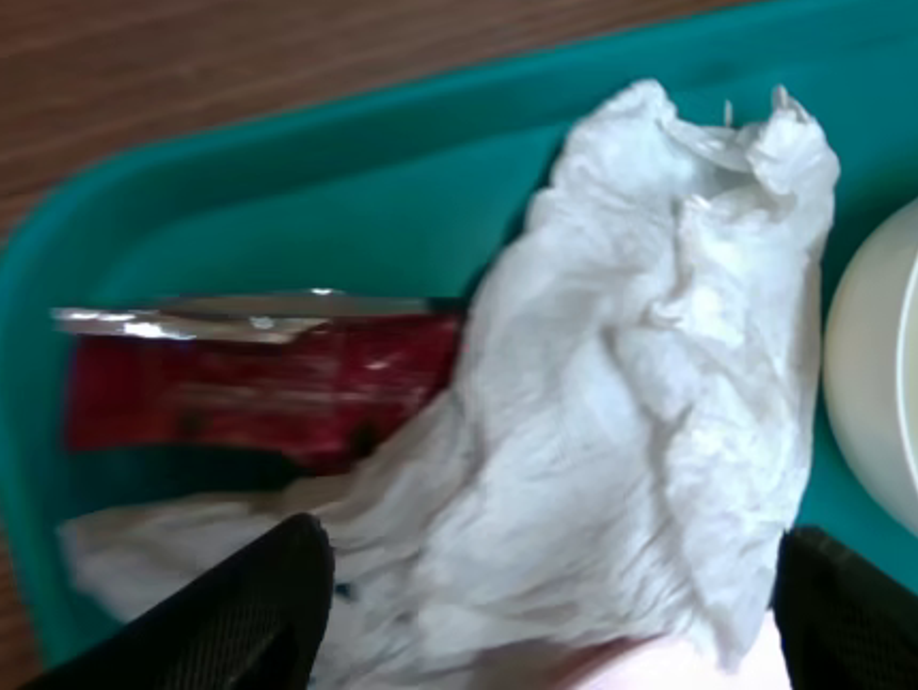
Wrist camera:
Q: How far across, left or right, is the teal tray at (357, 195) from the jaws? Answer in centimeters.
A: 4.8 centimeters to the left
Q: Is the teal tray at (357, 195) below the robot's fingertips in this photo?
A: no
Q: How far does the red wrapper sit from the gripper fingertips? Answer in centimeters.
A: ~6.6 centimeters
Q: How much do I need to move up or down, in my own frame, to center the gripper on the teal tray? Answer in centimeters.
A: 2.2 centimeters up
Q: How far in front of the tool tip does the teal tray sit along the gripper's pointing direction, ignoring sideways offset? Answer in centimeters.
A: ~9.4 centimeters
